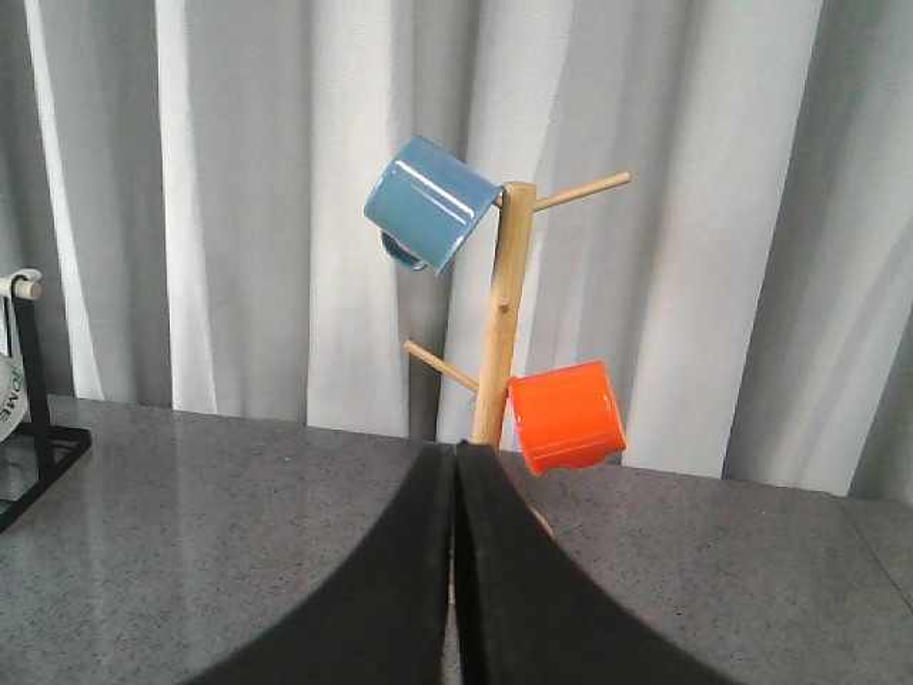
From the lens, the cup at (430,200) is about 0.442 metres away.
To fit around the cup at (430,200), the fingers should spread 0.067 metres.
